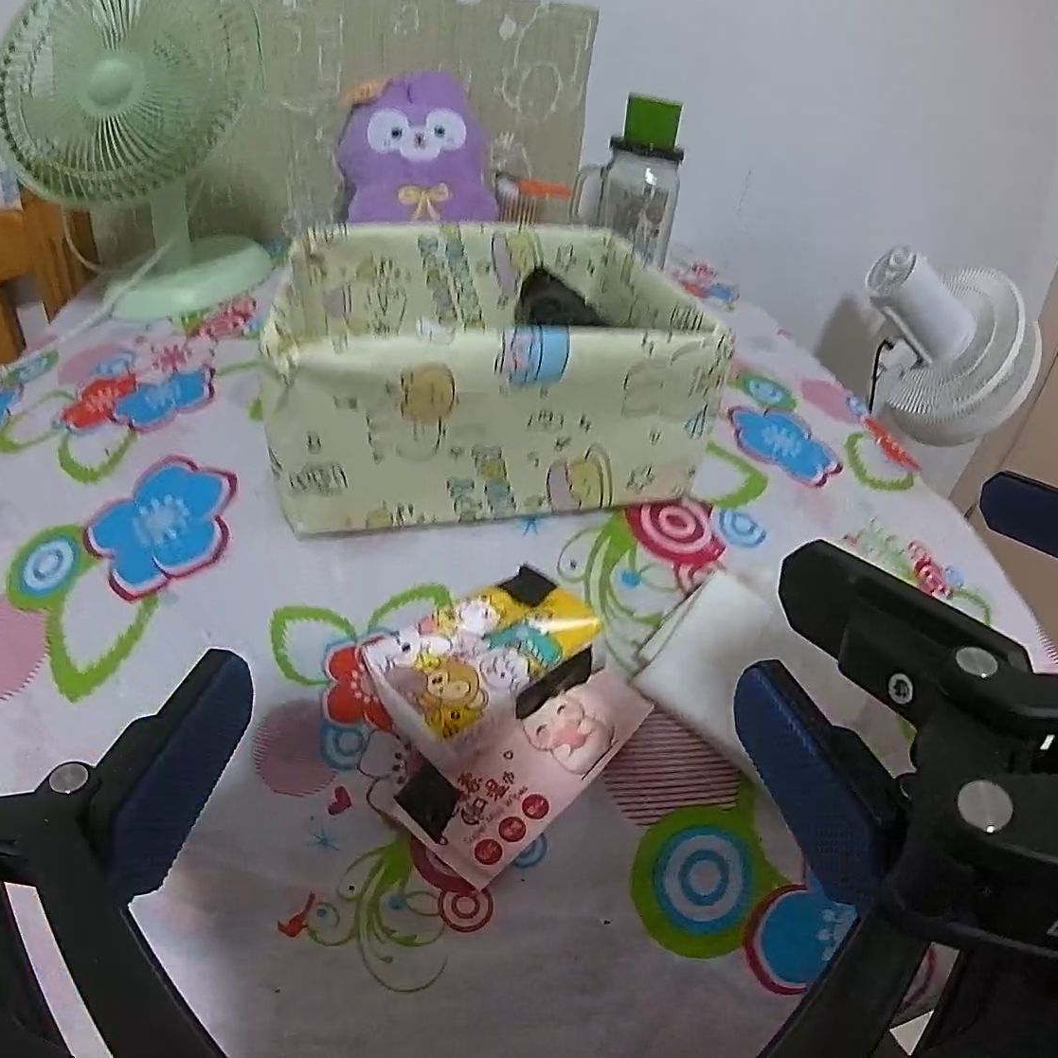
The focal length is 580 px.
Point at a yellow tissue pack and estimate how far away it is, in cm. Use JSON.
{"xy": [483, 659], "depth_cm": 18.4}
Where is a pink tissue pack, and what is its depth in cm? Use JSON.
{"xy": [532, 775], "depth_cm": 17.6}
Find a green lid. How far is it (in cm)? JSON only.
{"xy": [653, 124], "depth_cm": 44.6}
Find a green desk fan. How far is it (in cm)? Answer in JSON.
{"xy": [132, 111], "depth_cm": 28.5}
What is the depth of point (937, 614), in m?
0.070
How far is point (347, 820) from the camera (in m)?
0.167
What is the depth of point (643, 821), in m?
0.173
